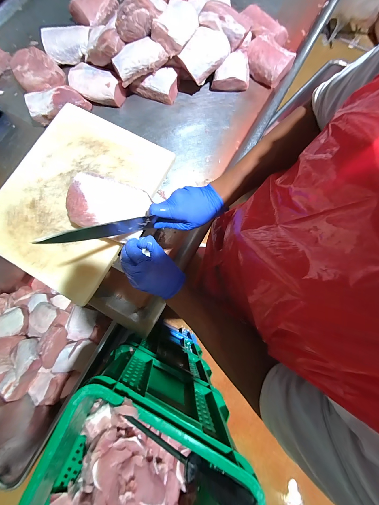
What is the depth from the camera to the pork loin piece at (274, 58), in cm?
69.7
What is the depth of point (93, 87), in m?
0.66
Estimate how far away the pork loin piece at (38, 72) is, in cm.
69.8
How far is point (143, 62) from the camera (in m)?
0.61
